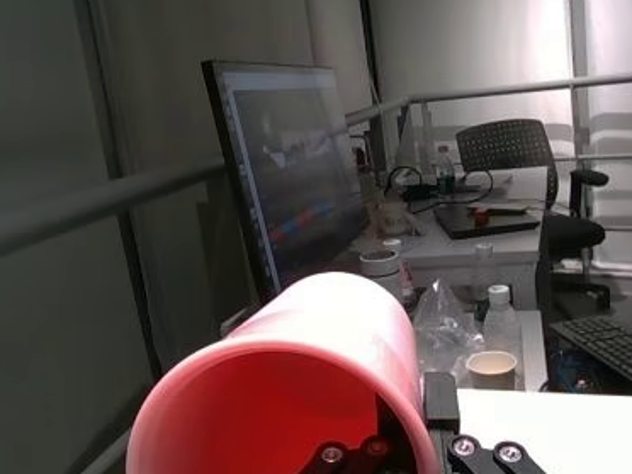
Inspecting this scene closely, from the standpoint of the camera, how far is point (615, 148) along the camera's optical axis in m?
2.839

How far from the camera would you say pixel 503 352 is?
1028 millimetres

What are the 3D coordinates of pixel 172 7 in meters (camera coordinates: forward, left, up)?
(1.525, 0.324, 0.523)

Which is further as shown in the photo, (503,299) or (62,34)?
(62,34)

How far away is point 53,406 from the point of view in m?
1.109

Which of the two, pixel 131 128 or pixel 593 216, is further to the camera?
pixel 593 216

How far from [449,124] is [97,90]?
2.162 meters

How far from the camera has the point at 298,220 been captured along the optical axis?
1170 millimetres

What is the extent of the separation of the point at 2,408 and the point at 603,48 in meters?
2.632

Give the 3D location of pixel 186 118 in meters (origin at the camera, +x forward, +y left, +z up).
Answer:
(1.562, 0.297, 0.276)

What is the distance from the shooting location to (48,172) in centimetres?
113.9

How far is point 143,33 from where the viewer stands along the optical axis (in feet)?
4.649

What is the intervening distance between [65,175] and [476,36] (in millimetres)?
2295

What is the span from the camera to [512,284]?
141.4cm

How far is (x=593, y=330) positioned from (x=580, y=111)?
182.6 cm

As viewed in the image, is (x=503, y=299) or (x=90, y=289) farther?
(x=90, y=289)

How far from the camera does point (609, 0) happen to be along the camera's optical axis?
104.82 inches
